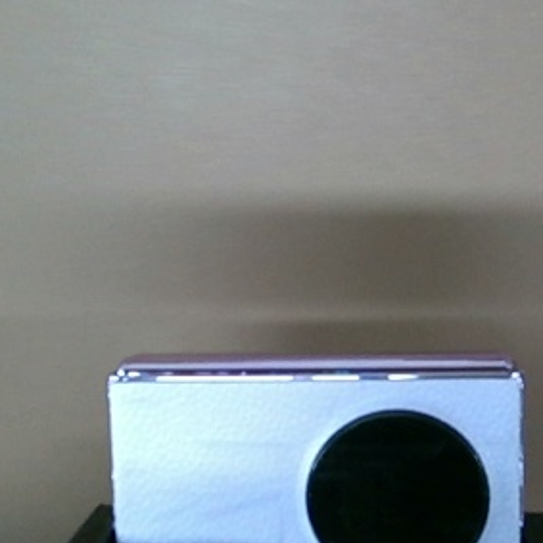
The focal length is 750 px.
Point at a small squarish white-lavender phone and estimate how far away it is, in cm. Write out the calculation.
Location: (319, 509)
Opposite edges: (116, 530), (519, 530)
Apparent size = 519 - 116 = 403 px
Actual size ≈ 7.2 cm
Distance = focal length * actual size / apparent size = 750 * 7.2 / 403 = 13.4 cm
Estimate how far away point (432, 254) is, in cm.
21.0
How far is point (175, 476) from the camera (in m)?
0.132
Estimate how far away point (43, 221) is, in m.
0.205
